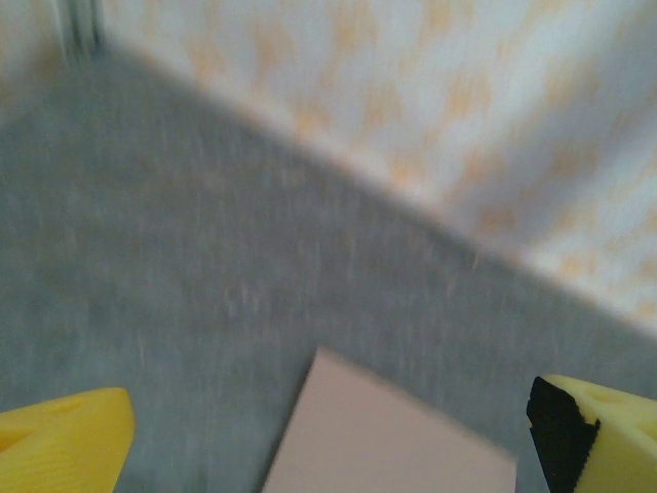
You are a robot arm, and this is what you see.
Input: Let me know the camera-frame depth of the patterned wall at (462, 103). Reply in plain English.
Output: The z-distance from the camera to the patterned wall at (462, 103) is 0.439 metres.
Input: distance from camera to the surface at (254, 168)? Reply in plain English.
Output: The distance between the lens and the surface at (254, 168) is 0.480 metres.
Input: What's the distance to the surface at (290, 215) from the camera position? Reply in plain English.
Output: Looking through the camera, the surface at (290, 215) is about 0.467 metres away.
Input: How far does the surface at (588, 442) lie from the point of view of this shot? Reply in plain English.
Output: The camera sees the surface at (588, 442) at a depth of 0.072 metres.
